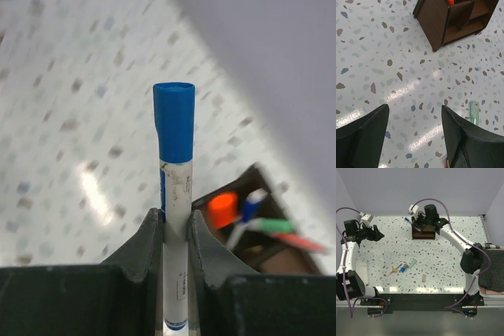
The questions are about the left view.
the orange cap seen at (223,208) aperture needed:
3 cm
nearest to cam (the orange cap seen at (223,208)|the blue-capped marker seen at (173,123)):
The blue-capped marker
